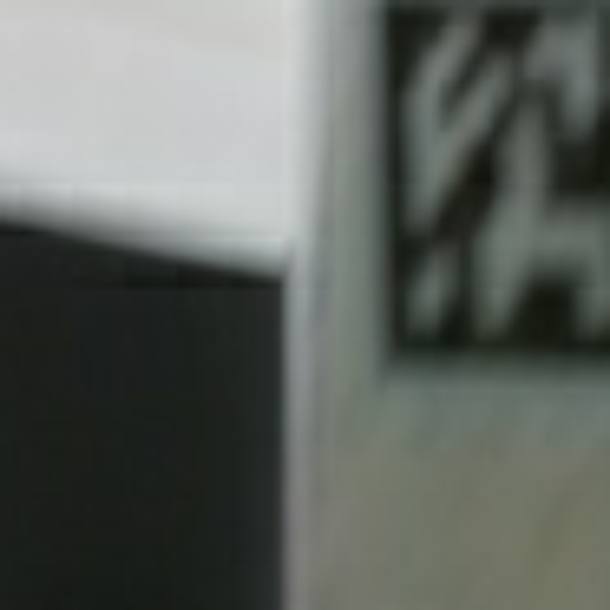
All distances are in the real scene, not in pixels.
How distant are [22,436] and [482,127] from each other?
14.1cm

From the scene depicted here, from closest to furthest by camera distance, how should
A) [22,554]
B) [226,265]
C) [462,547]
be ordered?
[462,547] → [226,265] → [22,554]

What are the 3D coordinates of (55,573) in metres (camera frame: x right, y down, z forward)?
(-0.053, 0.032, 0.221)

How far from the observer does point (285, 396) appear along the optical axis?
20.3 cm

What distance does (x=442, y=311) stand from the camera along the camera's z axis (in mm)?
77

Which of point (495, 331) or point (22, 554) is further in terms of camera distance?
point (22, 554)

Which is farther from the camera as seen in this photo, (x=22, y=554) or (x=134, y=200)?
(x=22, y=554)

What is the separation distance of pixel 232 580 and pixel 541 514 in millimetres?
159

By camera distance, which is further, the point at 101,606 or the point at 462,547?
the point at 101,606

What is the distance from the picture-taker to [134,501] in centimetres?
21.3

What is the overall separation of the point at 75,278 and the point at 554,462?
0.127 meters

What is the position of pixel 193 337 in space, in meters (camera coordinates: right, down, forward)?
(-0.021, 0.003, 0.194)

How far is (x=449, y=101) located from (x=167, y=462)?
13.5cm

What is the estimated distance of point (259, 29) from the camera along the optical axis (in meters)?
0.130

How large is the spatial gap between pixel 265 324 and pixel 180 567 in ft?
0.150

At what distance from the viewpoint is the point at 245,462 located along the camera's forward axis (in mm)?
210

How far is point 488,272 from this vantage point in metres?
0.078

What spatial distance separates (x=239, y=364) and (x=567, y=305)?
125 millimetres

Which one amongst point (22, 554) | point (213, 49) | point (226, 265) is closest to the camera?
point (213, 49)

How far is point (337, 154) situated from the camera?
0.264 ft

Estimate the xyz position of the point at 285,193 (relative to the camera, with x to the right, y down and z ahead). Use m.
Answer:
(-0.003, -0.009, 0.141)

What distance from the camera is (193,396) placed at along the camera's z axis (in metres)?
0.201

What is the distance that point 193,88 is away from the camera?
0.133 metres
